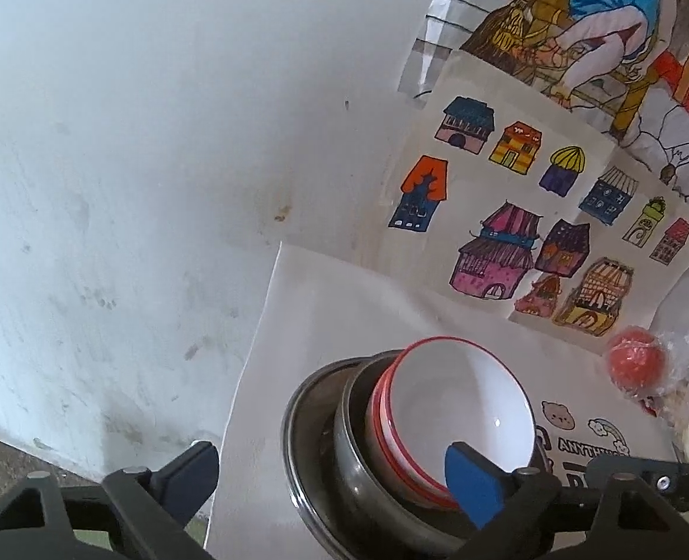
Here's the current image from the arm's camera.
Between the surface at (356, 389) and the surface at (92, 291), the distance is 41.6 cm.
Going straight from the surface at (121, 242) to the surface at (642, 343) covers 58.8 cm.
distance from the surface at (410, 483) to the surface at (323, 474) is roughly 4.2 cm
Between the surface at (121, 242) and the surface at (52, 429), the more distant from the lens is the surface at (52, 429).
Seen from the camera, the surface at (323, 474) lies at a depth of 19.1 cm.
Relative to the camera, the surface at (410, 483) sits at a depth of 17.6 cm.
